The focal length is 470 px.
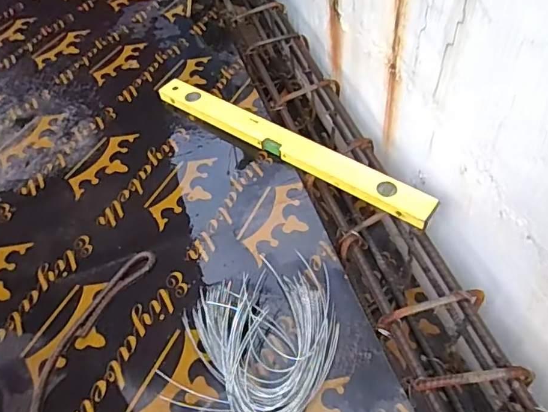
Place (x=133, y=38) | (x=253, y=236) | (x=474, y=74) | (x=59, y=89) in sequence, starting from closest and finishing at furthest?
(x=474, y=74) < (x=253, y=236) < (x=59, y=89) < (x=133, y=38)

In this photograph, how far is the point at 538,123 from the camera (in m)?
0.498

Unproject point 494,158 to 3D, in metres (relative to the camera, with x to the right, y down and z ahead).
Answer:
(0.285, -0.062, 0.597)

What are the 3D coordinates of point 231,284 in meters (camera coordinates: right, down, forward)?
(-0.061, 0.111, 0.680)

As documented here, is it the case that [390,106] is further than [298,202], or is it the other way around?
[390,106]

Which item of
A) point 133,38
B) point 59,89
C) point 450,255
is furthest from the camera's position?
point 133,38

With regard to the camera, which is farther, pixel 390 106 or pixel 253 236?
pixel 390 106

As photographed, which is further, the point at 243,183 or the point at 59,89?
the point at 59,89

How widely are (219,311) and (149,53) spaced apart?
2.248ft

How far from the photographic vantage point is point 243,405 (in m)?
0.556

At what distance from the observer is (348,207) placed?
1057 mm

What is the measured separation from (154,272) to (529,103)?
0.540m

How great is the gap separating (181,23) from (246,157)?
0.525 metres

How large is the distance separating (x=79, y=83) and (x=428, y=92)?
0.738 metres

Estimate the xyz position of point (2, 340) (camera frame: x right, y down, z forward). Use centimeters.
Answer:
(-37.0, 18.2, 66.3)

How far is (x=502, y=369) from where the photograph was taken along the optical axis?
1.877ft

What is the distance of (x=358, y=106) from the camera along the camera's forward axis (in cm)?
101.6

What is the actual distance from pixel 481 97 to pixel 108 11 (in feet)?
3.306

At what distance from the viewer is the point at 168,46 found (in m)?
1.092

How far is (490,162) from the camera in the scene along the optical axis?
0.607 m

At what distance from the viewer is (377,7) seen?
77.7 cm

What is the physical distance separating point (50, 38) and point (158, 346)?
877mm

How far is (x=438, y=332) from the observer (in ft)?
2.827
